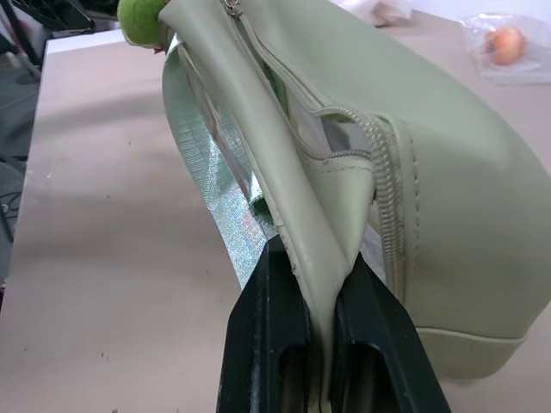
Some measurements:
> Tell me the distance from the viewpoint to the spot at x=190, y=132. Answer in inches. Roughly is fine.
7 inches.
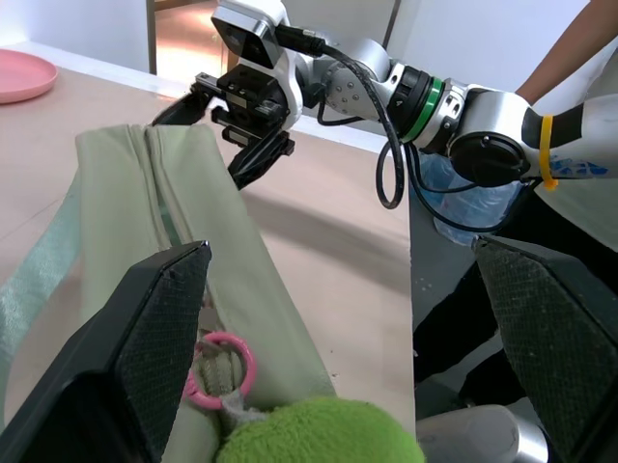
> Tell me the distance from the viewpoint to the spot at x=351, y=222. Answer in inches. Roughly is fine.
19 inches.
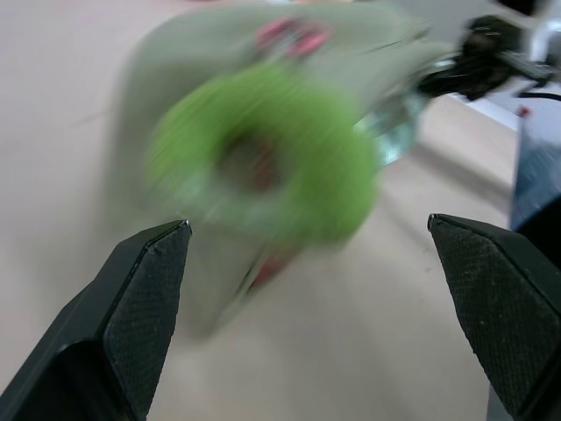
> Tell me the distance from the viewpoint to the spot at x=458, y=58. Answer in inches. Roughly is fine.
12 inches.
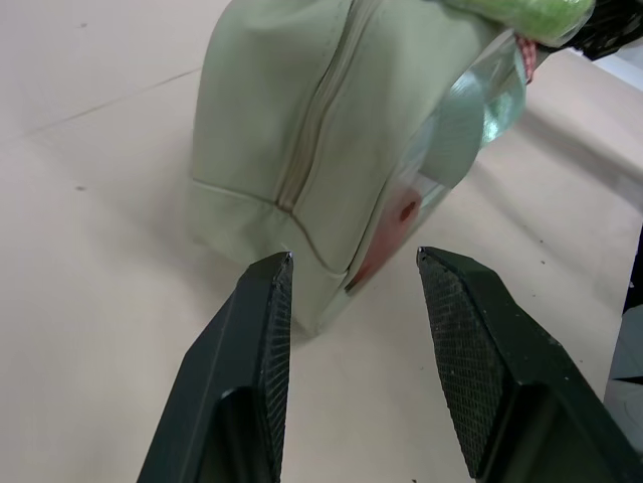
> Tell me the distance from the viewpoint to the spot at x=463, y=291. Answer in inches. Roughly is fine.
3 inches.
